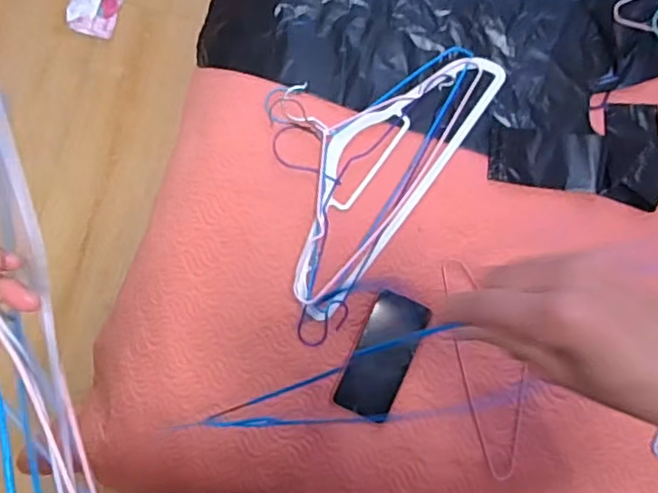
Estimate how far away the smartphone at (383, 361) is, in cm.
79.7
